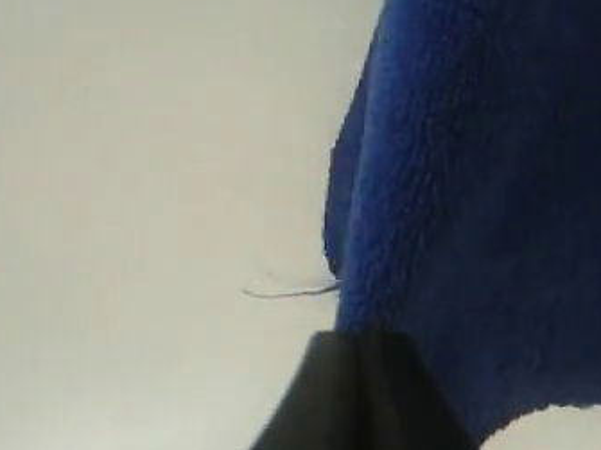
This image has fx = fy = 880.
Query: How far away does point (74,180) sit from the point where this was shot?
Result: roughly 323 mm
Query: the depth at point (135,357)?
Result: roughly 314 mm
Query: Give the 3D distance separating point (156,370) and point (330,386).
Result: roughly 218 mm
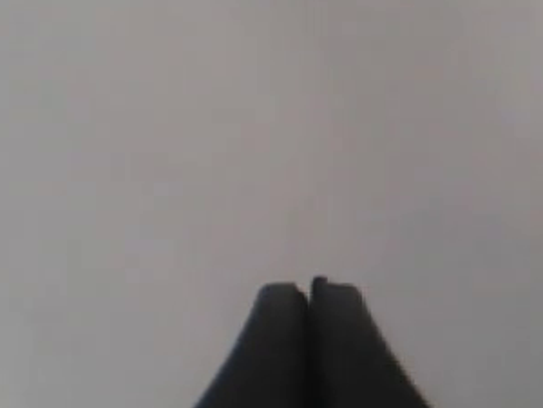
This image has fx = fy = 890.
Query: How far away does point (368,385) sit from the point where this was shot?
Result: roughly 91 mm
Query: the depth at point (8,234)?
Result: roughly 206 mm
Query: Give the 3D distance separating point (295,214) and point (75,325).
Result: roughly 57 mm
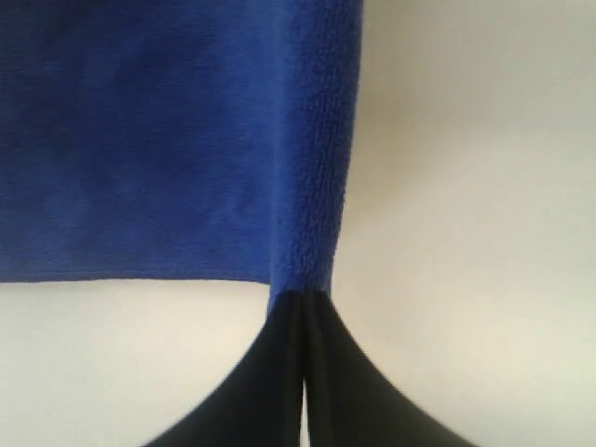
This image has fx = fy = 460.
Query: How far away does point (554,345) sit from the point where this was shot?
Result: roughly 213 mm
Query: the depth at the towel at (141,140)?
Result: roughly 176 mm
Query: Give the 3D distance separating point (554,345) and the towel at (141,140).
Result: roughly 203 mm
